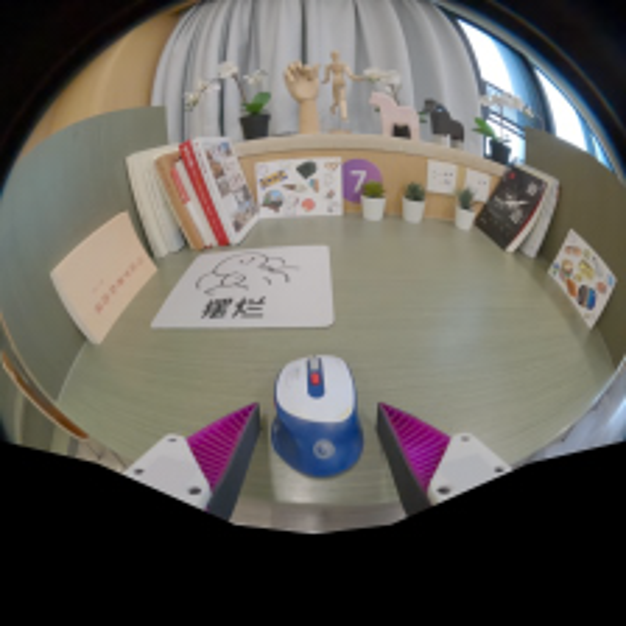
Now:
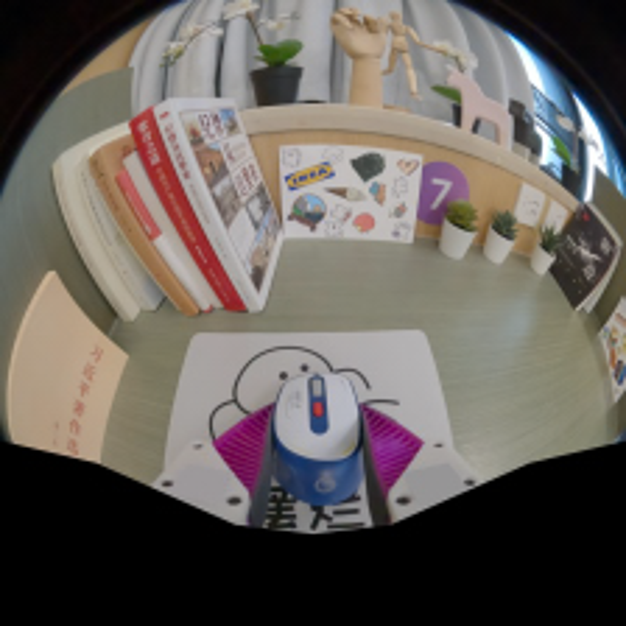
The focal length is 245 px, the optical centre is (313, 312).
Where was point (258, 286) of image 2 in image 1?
[236, 230]
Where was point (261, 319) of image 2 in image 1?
[237, 247]
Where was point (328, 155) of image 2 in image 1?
[283, 165]
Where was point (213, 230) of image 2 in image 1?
[216, 199]
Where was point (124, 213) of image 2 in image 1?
[172, 189]
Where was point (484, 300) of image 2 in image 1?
[386, 236]
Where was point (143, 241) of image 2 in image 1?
[179, 204]
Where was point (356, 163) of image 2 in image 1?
[299, 168]
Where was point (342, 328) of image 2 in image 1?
[278, 247]
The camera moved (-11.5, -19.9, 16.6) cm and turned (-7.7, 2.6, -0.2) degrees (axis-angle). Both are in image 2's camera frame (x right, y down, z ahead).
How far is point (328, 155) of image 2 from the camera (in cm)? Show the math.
Match in image 1: (283, 165)
Lens distortion: too large to triangulate
Depth by eye ≈ 29.2 cm
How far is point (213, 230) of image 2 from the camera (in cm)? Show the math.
Match in image 1: (216, 199)
Lens distortion: too large to triangulate
Depth by eye ≈ 19.6 cm
